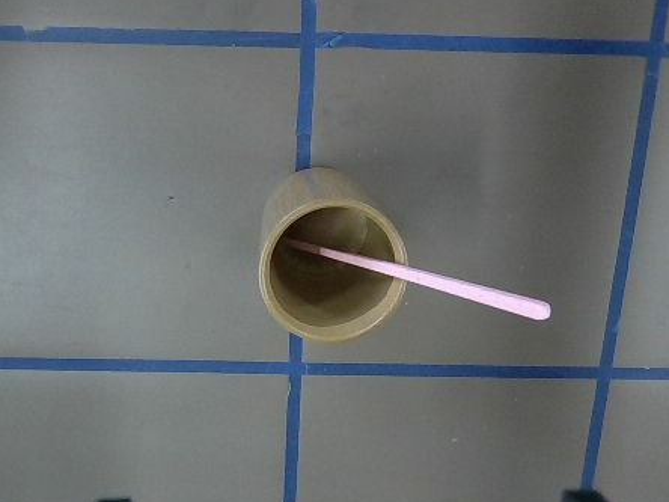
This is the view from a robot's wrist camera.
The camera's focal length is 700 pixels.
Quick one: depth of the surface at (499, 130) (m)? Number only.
0.498
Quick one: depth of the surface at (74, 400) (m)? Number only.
0.527
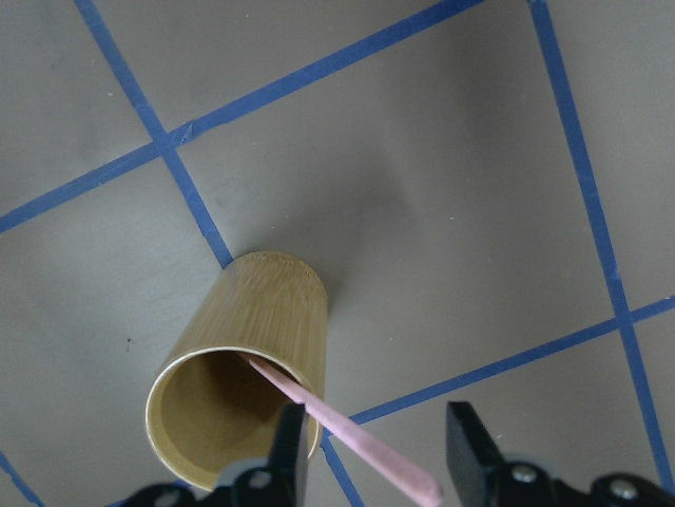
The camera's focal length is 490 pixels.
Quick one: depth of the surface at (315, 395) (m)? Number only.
0.221
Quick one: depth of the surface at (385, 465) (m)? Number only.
0.145
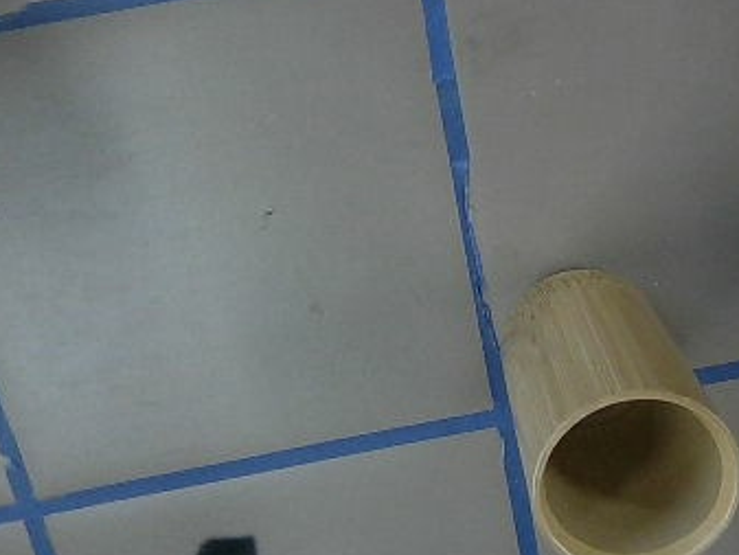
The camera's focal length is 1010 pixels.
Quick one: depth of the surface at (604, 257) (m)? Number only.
0.493
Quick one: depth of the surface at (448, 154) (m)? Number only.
0.475
